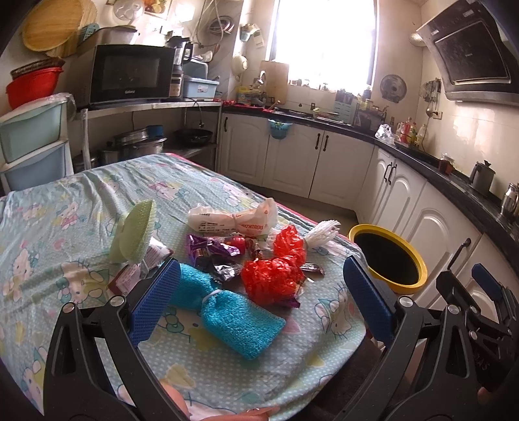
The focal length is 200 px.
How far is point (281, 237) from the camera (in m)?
0.292
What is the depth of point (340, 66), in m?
1.585
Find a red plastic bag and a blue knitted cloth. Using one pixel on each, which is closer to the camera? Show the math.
Red plastic bag: pixel (272, 281), depth ≈ 21.8 cm
Blue knitted cloth: pixel (240, 323), depth ≈ 18.6 cm
Comparison: 18.6 < 21.8
Closer to the camera: blue knitted cloth
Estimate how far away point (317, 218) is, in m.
1.579
